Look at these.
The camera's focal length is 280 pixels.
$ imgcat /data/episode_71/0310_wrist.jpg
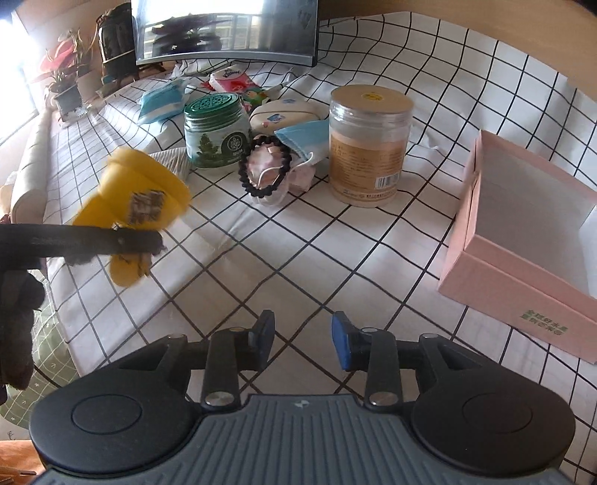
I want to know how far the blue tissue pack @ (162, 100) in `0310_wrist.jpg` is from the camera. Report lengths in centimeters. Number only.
33.5

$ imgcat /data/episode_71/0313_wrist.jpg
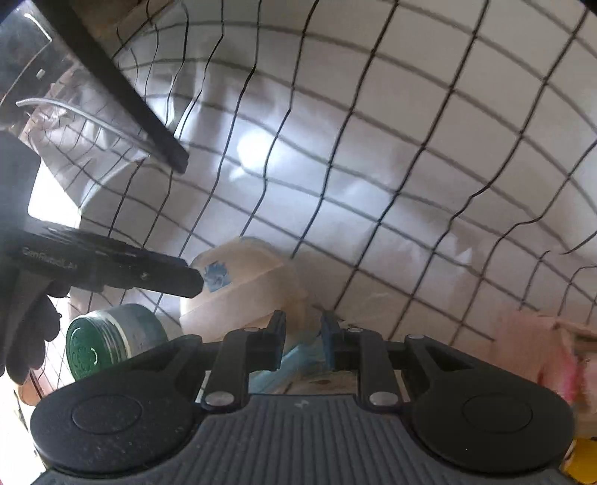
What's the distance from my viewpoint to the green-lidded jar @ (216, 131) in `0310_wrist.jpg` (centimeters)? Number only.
26.9

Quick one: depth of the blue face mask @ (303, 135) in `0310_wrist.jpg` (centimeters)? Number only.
25.3

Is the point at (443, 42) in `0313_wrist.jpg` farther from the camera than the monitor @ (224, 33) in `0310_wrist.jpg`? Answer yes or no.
No

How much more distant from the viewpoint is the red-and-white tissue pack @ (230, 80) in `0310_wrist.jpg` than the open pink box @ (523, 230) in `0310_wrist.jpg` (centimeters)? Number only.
12.6

